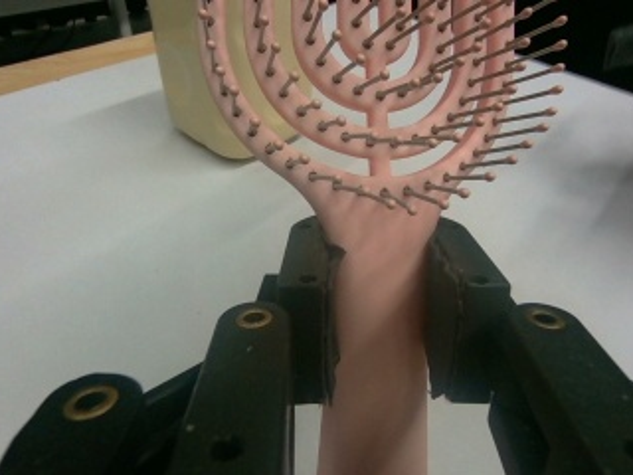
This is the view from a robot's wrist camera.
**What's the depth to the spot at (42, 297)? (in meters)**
Somewhere near 0.210 m.

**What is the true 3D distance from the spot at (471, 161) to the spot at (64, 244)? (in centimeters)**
They're about 22.3 cm apart.

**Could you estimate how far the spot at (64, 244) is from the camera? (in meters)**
It's roughly 0.235 m from the lens.

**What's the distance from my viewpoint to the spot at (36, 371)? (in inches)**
Its depth is about 7.2 in.

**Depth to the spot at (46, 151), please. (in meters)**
About 0.293 m from the camera.

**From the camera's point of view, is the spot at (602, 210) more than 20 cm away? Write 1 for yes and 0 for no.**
1

